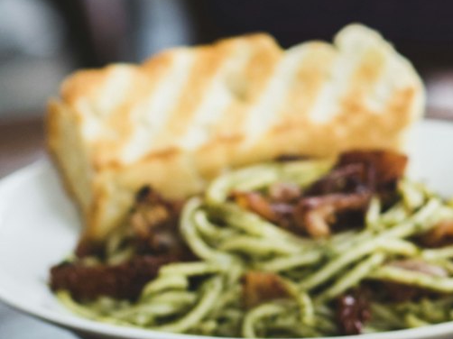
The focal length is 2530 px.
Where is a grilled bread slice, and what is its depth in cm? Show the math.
Pixel: (224, 114)
Endpoints: (50, 150), (416, 74)
Apparent span = √((416 − 50)² + (150 − 74)²) = 374 px
Real span ≈ 11.2 cm
Distance from the camera = focal length × real span ÷ apparent span = 2530 × 11.2 ÷ 374 = 75.8 cm
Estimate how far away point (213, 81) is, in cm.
78.1
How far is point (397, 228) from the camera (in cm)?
69.3
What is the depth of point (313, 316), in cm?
66.7
